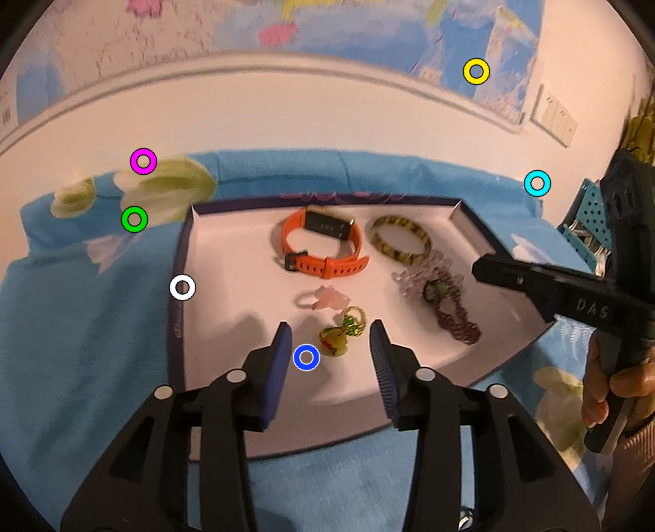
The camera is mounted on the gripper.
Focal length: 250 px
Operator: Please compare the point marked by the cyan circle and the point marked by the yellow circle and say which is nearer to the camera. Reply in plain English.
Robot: The point marked by the yellow circle is in front.
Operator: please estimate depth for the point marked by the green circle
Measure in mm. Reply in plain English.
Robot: Roughly 221 millimetres from the viewpoint.
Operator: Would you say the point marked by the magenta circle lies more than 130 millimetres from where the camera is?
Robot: yes
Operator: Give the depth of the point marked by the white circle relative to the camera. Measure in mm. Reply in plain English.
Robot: Maybe 142 millimetres.
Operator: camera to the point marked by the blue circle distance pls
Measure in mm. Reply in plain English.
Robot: It's roughly 146 millimetres from the lens.
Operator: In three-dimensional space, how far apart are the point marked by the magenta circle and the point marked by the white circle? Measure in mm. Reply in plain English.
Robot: Close to 183 millimetres.
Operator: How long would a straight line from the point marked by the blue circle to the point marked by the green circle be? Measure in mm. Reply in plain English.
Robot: approx 245 millimetres
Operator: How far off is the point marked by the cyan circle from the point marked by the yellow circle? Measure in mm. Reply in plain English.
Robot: Around 383 millimetres.
